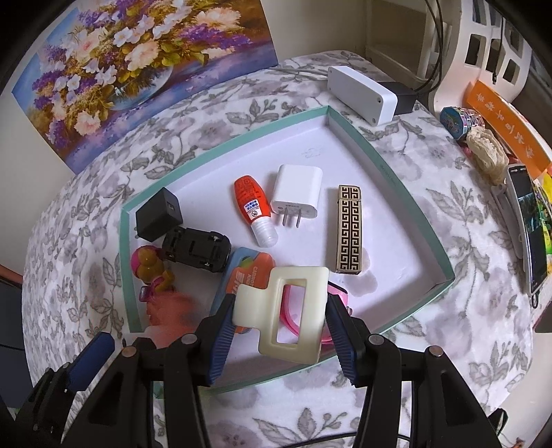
Prompt: From the camera's view, which side of the patterned lighter should you push, right or left, to slide it away from the black charger at pixel column 159, row 217?
Response: left

Prompt: If a person described the white charger at pixel column 298, row 189 as being to the left of the black toy car here, did they get it right?
Response: no

Prompt: Would shifting the black toy car a little to the right in the picture bring it closer to the white charger at pixel column 298, row 189 there?
Response: yes

Prompt: Of the two upright gridlines in a rule-of-thirds overlay, which one, left or right, is closer to the white box at pixel column 362, row 93?
Response: right

Prompt: Suppose the image is cut down the middle and the two halves trade places. Would the part of the white box at pixel column 362, row 93 then sit in the left-hand half?
Response: yes

Prompt: Would a gripper entering from the left border of the photo reach the black charger at pixel column 159, row 217 sooner than one entering from the right border?
Response: yes

